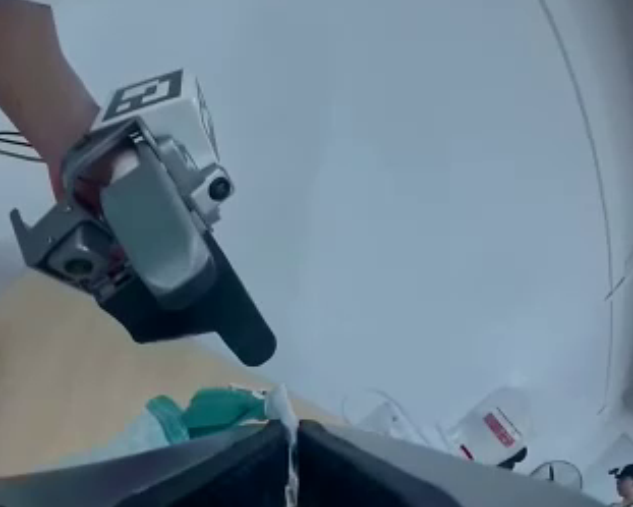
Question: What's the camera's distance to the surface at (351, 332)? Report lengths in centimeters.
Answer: about 95.5 centimeters

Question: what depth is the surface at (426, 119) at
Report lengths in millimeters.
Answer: about 758 millimeters

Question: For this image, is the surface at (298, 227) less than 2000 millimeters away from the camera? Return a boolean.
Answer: true

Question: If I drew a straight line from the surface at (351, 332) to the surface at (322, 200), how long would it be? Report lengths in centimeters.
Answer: about 44.1 centimeters

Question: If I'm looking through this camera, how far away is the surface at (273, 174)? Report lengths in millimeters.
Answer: about 696 millimeters

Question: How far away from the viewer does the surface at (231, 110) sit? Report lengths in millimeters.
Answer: about 615 millimeters

